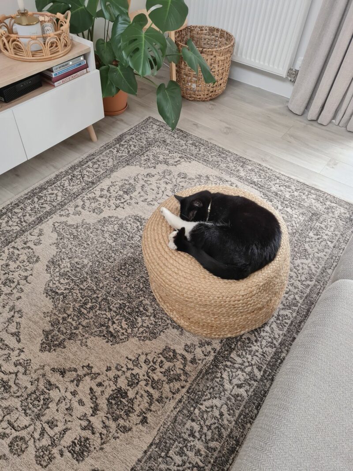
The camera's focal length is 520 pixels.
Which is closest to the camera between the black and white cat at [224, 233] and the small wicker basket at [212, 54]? the black and white cat
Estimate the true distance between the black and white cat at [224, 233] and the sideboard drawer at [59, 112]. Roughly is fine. 1.0 metres
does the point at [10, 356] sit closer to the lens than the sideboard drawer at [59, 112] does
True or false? true
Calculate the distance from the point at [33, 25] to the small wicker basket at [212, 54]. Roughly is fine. 1.0 metres
